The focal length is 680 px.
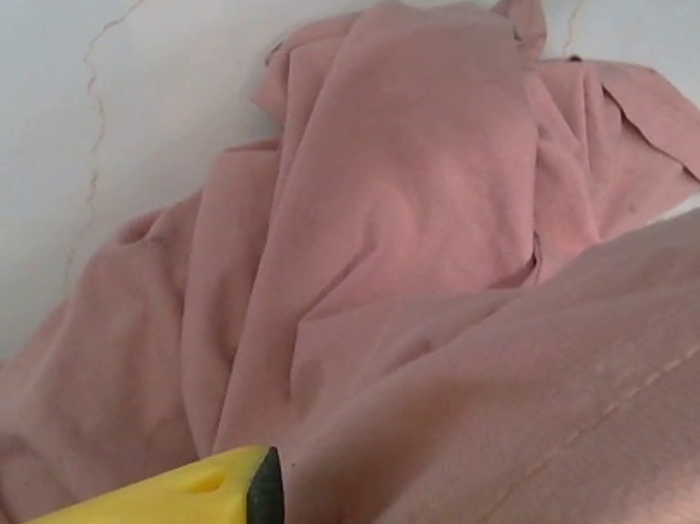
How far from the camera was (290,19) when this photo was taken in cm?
38.2

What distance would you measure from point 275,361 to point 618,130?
0.217 meters

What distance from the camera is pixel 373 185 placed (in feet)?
0.956

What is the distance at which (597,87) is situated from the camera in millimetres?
333

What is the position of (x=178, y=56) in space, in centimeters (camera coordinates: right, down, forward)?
(-9.2, -11.2, 36.6)

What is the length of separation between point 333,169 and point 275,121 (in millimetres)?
80

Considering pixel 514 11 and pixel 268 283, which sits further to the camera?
pixel 514 11

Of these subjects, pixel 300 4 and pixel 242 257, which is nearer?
pixel 242 257

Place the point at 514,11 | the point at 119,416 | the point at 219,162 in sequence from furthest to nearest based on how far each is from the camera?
the point at 514,11 → the point at 219,162 → the point at 119,416

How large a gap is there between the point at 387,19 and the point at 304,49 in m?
0.041

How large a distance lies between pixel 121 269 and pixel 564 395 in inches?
8.73

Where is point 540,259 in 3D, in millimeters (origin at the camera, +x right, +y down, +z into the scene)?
(81, -1, 285)

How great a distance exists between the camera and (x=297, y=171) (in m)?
0.288

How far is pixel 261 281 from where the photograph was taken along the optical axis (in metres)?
0.265

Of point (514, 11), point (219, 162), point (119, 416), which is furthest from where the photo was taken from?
point (514, 11)

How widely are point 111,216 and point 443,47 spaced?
0.574ft

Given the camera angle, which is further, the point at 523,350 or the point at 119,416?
the point at 119,416

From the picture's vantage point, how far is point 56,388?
0.245 metres

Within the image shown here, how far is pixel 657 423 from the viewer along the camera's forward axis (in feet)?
0.206

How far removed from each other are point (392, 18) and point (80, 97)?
16.5 centimetres

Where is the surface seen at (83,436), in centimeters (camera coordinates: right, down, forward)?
(-9.1, 6.0, 24.1)

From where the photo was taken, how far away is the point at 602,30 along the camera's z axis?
0.399 metres

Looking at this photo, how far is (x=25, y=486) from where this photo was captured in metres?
0.239
